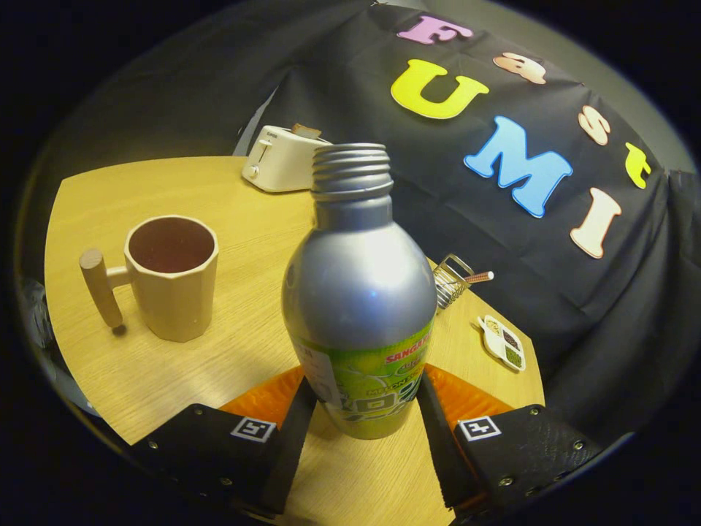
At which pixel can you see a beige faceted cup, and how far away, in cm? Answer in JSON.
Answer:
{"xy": [174, 281], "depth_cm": 13.8}

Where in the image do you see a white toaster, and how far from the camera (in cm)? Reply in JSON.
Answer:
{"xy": [279, 156], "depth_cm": 46.8}

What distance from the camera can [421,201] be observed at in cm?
72.5

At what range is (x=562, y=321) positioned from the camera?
550 millimetres

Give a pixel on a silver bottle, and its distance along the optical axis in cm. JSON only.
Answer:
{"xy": [358, 291], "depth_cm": 7.2}

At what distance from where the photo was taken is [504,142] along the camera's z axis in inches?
21.36

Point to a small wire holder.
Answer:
(451, 281)

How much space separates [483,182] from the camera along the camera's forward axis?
617mm

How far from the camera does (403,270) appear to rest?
7.7 centimetres

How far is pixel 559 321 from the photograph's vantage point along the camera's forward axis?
0.56m

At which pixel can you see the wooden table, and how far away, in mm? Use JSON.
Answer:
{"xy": [239, 344], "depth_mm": 219}

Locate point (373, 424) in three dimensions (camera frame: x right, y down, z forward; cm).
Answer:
(1.1, 10.5, 10.6)

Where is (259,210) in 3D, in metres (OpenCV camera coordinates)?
(-0.191, -0.127, 0.465)

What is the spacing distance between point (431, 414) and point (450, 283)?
0.34 metres

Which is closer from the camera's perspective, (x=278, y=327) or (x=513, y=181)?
(x=278, y=327)

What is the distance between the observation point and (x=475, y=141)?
0.59 m

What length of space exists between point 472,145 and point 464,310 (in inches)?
22.88

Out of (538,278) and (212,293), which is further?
(538,278)

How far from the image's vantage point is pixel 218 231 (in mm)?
355

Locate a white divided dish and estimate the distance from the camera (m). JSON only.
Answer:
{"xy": [502, 342], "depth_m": 0.398}

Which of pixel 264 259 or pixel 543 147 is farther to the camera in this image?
pixel 543 147

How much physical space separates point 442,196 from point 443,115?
33.4 cm

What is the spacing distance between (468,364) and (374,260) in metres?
0.37
